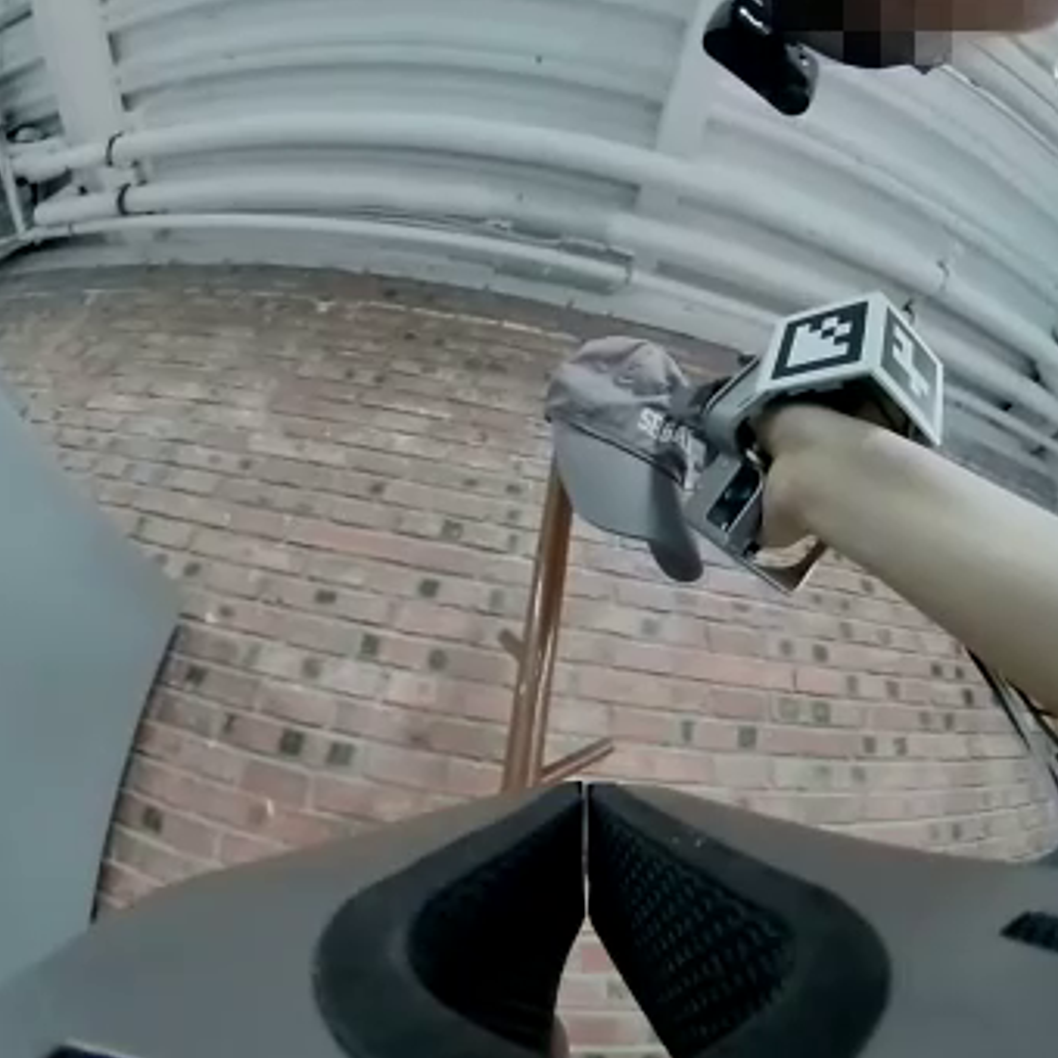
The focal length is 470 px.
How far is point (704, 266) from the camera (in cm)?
106.7
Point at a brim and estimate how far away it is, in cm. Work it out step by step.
Pixel: (620, 493)
Endpoints: (556, 449), (695, 544)
Span in pixels = sqrt((695 - 556)^2 + (544 - 449)^2) = 168 px
True span: about 13.0 cm
Depth = focal length * true span / span in pixels = 470 * 13.0 / 168 = 36.4 cm
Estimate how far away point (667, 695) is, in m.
0.772
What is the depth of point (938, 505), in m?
0.162
